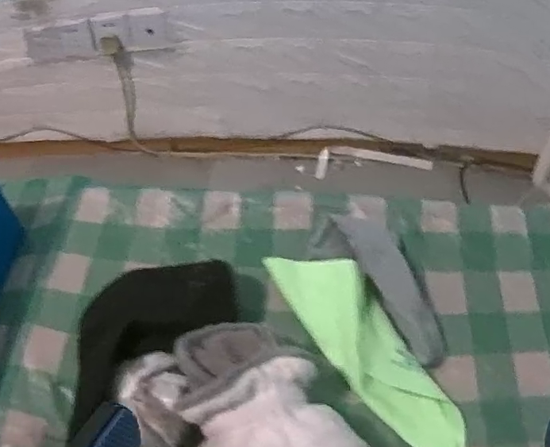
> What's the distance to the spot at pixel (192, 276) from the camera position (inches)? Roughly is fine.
13 in
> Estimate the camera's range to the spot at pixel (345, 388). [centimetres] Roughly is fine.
32 cm
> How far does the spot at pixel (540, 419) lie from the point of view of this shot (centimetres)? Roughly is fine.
28 cm
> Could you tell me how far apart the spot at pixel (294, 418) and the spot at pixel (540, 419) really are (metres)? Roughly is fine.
0.18 m
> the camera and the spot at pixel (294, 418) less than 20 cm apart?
No
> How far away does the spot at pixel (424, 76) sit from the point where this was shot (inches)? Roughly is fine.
33 in
